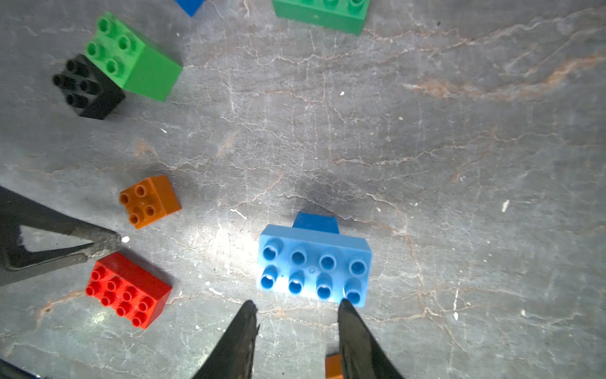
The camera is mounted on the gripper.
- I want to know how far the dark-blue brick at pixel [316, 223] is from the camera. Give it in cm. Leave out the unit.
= 16
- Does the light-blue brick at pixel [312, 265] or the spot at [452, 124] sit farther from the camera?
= spot at [452, 124]
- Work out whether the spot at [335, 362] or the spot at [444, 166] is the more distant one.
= spot at [335, 362]
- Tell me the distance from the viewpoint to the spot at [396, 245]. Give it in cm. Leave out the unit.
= 17
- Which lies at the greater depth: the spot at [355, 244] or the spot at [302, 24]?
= spot at [302, 24]
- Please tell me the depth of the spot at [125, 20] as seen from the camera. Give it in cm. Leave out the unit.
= 17
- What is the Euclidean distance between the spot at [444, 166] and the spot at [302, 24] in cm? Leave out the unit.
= 14
